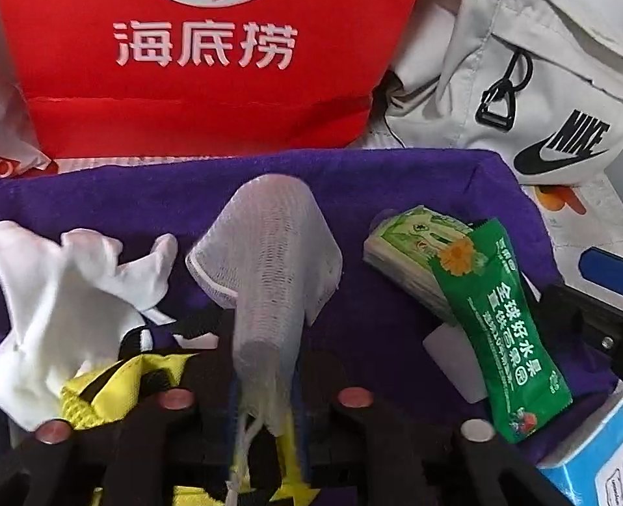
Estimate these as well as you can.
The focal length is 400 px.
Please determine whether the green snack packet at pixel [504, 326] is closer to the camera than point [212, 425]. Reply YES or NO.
NO
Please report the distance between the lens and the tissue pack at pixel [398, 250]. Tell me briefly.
Roughly 8.7 inches.
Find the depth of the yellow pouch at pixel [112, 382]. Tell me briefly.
4.9 inches.
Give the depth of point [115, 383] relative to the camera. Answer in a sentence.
It's roughly 4.9 inches from the lens.
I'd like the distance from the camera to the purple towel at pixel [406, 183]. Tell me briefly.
10.5 inches or so.
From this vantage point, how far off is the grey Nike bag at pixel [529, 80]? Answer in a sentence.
It's roughly 9.7 inches from the lens.
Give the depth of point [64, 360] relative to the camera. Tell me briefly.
Somewhere near 5.1 inches.
